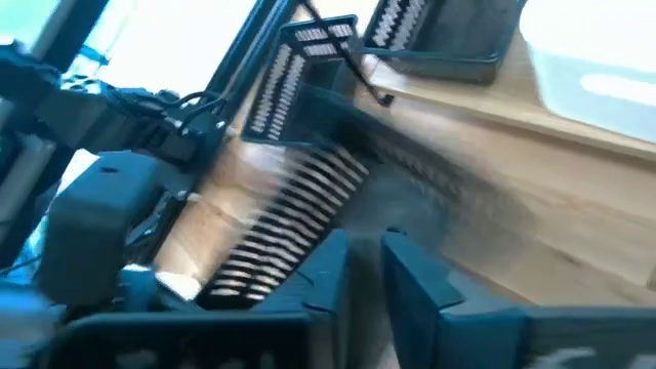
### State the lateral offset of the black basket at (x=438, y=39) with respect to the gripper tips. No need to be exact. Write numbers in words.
Right by ninety-five millimetres.

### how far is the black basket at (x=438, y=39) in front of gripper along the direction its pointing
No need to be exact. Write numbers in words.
Two hundred seventy-four millimetres.

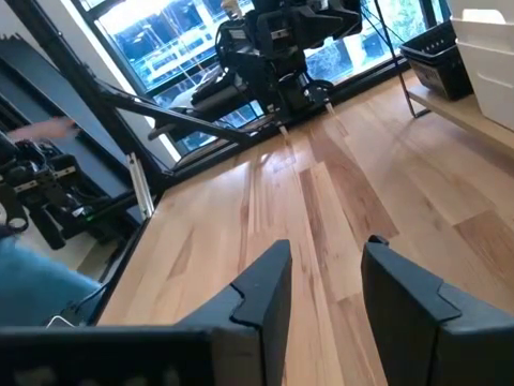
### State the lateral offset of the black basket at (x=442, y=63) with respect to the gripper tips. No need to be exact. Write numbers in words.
Right by one hundred fifty-one millimetres.

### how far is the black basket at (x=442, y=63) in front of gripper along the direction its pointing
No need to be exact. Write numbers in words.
Three hundred fourteen millimetres.

